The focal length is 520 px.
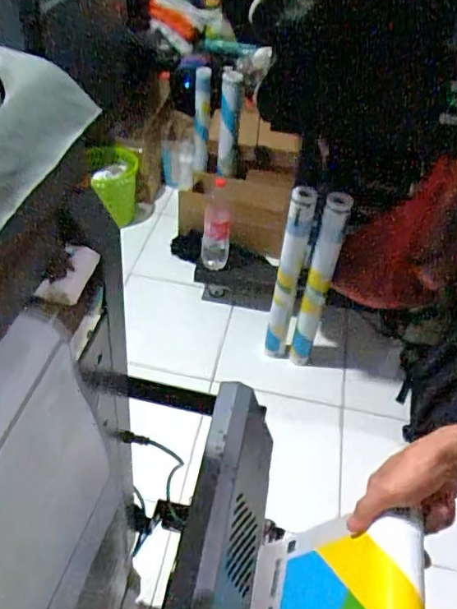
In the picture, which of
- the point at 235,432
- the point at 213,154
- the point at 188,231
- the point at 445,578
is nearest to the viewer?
the point at 235,432

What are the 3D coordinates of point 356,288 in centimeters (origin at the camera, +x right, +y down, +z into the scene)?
(35.1, -4.3, 142.3)

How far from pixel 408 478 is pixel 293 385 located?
1043 mm

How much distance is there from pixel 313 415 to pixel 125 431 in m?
0.843

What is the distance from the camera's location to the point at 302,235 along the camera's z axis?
1299mm

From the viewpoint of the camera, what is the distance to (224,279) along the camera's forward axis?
67.10 inches

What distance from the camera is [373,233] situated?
130.2 cm

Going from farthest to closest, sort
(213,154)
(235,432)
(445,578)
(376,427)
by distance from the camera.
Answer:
1. (213,154)
2. (376,427)
3. (445,578)
4. (235,432)

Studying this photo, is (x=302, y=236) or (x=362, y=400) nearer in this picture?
(x=302, y=236)

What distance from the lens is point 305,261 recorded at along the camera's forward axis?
1372 millimetres

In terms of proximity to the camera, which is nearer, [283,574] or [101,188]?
[283,574]

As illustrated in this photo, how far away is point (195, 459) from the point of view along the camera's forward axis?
3.565ft

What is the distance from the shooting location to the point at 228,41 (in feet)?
6.374

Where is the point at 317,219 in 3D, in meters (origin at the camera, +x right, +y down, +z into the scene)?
(0.217, -0.206, 1.257)

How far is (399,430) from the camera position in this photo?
58.22 inches

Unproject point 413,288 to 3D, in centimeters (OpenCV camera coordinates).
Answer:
(50.5, -4.5, 141.2)

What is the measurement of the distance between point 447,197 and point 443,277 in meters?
0.233

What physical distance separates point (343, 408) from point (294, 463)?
0.757 feet

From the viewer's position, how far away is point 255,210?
164.4cm

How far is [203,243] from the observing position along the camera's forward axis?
5.225 feet

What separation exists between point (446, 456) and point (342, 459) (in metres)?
0.965

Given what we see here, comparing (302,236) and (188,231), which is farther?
(188,231)

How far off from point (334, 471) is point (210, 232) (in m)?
0.769
